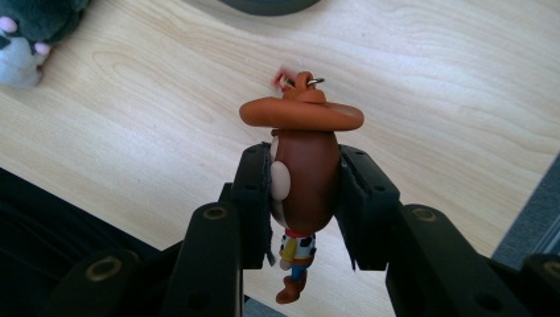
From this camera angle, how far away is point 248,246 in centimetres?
7.7

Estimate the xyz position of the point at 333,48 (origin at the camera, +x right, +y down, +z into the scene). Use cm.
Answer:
(4.6, -9.4, 24.3)

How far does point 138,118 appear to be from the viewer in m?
0.262

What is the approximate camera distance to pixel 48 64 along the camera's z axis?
0.263 metres

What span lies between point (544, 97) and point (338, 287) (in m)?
0.239

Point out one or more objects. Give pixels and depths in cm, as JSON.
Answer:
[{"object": "small cowboy figure keychain", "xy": [304, 165], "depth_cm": 8.9}]

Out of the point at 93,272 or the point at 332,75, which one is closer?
the point at 93,272

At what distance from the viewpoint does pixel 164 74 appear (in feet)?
0.840

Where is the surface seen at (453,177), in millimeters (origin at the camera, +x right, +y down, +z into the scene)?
(152, 17, 249)

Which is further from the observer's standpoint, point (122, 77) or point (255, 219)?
point (122, 77)

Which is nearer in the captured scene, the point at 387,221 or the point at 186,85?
the point at 387,221

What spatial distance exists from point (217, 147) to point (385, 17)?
0.181 m

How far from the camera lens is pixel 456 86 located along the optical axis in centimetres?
24.0

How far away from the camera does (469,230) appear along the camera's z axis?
0.253 meters

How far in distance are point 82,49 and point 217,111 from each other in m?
0.136

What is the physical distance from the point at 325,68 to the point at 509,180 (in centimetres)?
18.5

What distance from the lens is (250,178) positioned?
79 mm

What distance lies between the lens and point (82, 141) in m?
0.269
